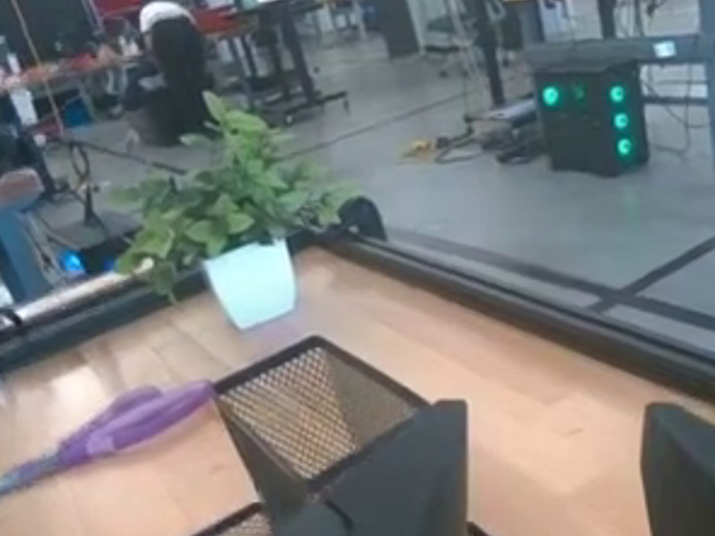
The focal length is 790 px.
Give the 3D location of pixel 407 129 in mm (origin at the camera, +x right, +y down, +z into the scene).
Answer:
(332, -872, 5018)

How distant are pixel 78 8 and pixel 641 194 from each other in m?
3.072

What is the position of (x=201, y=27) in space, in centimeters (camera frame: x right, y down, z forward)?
(-83.0, -132.3, 462.0)

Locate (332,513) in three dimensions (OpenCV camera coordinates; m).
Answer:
(-0.002, 0.023, 0.072)

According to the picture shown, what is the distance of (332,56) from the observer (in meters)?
4.840

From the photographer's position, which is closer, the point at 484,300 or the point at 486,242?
the point at 484,300

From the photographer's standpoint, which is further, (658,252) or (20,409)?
(658,252)

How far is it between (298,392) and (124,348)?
383 millimetres

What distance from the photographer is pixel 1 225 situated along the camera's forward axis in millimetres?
2067

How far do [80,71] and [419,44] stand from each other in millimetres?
1882

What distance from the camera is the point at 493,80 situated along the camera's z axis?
14.680 feet

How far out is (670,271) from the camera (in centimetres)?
250.2

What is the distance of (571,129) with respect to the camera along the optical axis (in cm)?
361.7

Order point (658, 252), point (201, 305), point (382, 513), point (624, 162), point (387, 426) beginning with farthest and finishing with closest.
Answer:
point (624, 162) > point (658, 252) > point (201, 305) > point (387, 426) > point (382, 513)

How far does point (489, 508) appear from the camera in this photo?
366 millimetres

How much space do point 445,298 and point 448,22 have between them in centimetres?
433.1

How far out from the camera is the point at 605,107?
3425mm

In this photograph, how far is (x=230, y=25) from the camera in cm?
467.2

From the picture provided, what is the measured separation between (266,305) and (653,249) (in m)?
2.334

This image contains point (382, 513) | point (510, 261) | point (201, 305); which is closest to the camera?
point (382, 513)

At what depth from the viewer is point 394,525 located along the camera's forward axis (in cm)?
6.9

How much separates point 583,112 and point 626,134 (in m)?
0.226

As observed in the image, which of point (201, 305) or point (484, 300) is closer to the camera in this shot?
point (484, 300)
